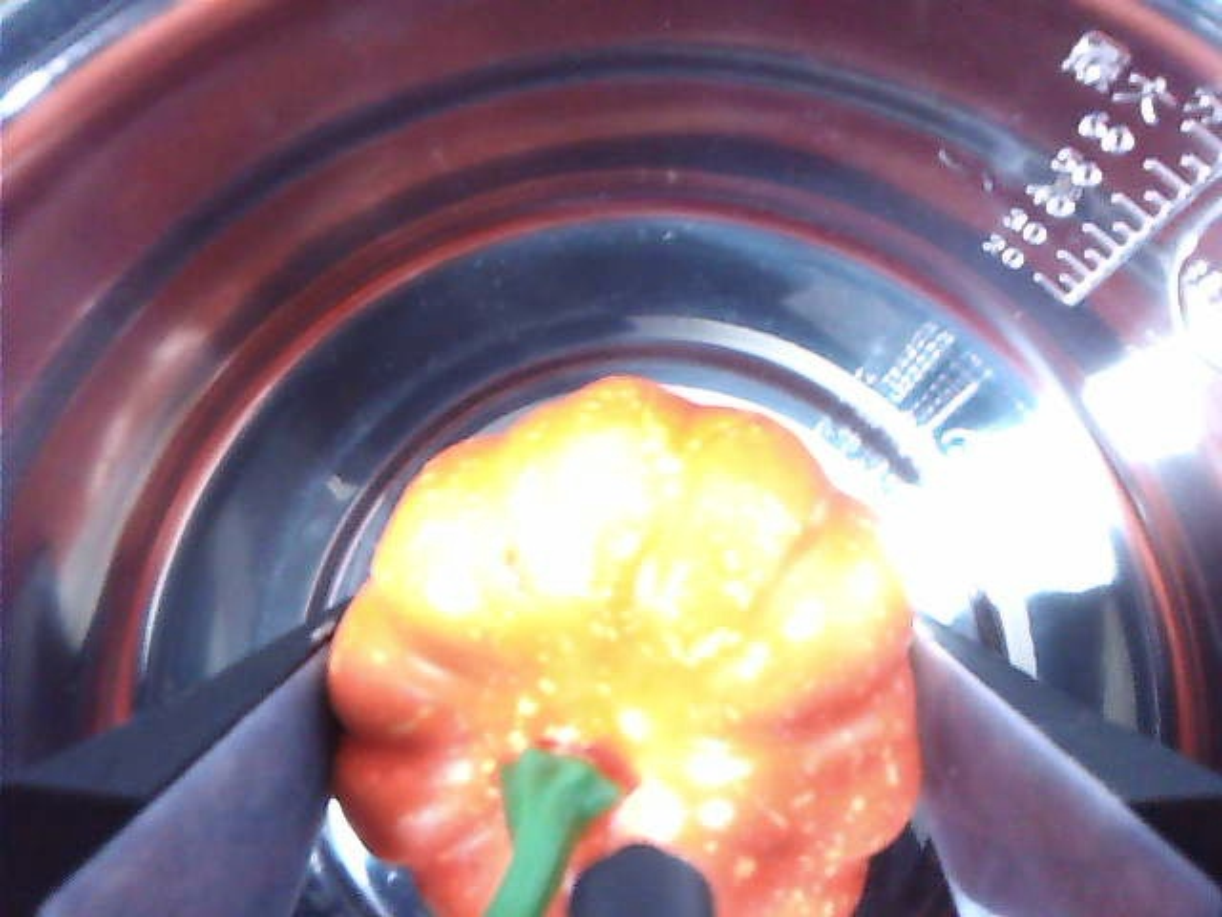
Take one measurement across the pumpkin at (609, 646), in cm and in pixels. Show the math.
Actual size ≈ 6.7 cm
Edges: (331, 646), (907, 646)
Apparent size = 907 - 331 = 576 px
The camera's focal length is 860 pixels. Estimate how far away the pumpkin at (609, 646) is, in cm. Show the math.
Distance from the camera = focal length * actual size / apparent size = 860 * 6.7 / 576 = 10.0 cm
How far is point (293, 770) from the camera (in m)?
0.105
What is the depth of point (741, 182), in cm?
15.7
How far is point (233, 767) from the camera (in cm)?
9.2
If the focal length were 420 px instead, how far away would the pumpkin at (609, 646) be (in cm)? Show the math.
Distance from the camera = focal length * actual size / apparent size = 420 * 6.7 / 576 = 4.9 cm
